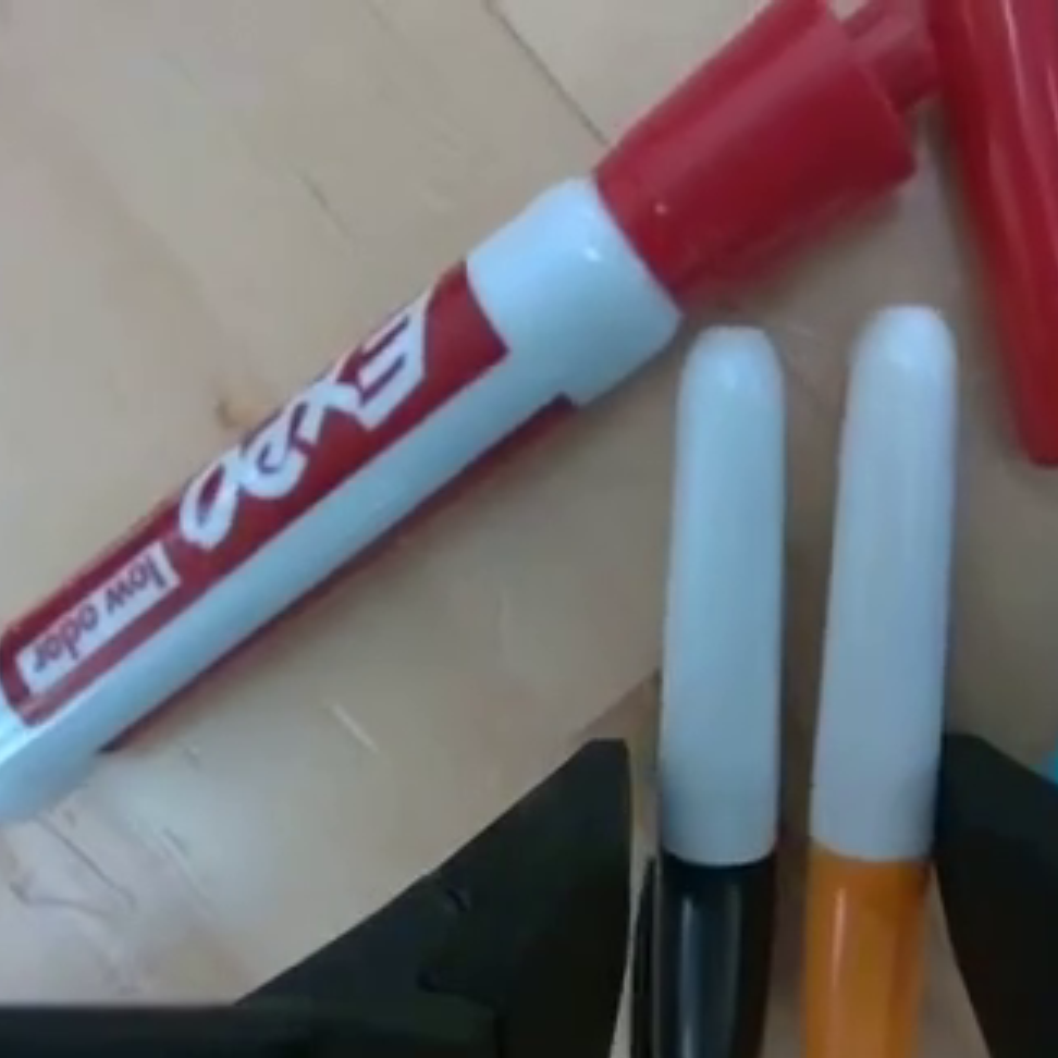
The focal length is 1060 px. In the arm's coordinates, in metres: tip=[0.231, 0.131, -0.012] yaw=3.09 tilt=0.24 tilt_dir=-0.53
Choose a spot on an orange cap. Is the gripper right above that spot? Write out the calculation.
Orange cap: pixel (860, 1000)
Going straight down, the gripper lands at: (780, 772)
Gap right in the picture ≈ 0.010 m
Gap up in the picture ≈ -0.019 m
Picture right, in the arm's axes = (cos(yaw), sin(yaw)) = (cos(3.09), sin(3.09)) = (-0.999, 0.052)
Picture up, in the arm's axes = (-sin(yaw), cos(yaw)) = (-0.052, -0.999)
Move = gap right × picture right + gap up × picture up = 0.010 × (-0.999, 0.052) + (-0.019) × (-0.052, -0.999) = (-0.009, 0.020) m
Goal = tip + move = (0.231, 0.131) + (-0.009, 0.020) = (0.222, 0.151) m
Length of the move = √((-0.009)² + 0.020²) = 0.022 m
Lined up (within 0.02 m)? 0.022 ≥ 0.02, so no
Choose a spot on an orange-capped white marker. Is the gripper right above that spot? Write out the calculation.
Orange-capped white marker: pixel (889, 582)
Going straight down, the gripper lands at: (780, 772)
Gap right in the picture ≈ 0.010 m
Gap up in the picture ≈ 0.023 m
Picture right, in the arm's axes = (cos(yaw), sin(yaw)) = (cos(3.09), sin(3.09)) = (-0.999, 0.052)
Picture up, in the arm's axes = (-sin(yaw), cos(yaw)) = (-0.052, -0.999)
Move = gap right × picture right + gap up × picture up = 0.010 × (-0.999, 0.052) + 0.023 × (-0.052, -0.999) = (-0.011, -0.022) m
Goal = tip + move = (0.231, 0.131) + (-0.011, -0.022) = (0.220, 0.109) m
Length of the move = √((-0.011)² + (-0.022)²) = 0.025 m
Lined up (within 0.02 m)? 0.025 ≥ 0.02, so no
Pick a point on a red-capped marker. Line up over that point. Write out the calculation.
Red-capped marker: pixel (1056, 324)
Going straight down, the gripper lands at: (780, 772)
Gap right in the picture ≈ 0.023 m
Gap up in the picture ≈ 0.044 m
Picture right, in the arm's axes = (cos(yaw), sin(yaw)) = (cos(3.09), sin(3.09)) = (-0.999, 0.052)
Picture up, in the arm's axes = (-sin(yaw), cos(yaw)) = (-0.052, -0.999)
Move = gap right × picture right + gap up × picture up = 0.023 × (-0.999, 0.052) + 0.044 × (-0.052, -0.999) = (-0.025, -0.043) m
Goal = tip + move = (0.231, 0.131) + (-0.025, -0.043) = (0.206, 0.088) m
Length of the move = √((-0.025)² + (-0.043)²) = 0.050 m
Lined up before the move (within 0.02 m)? 0.050 ≥ 0.02, so no
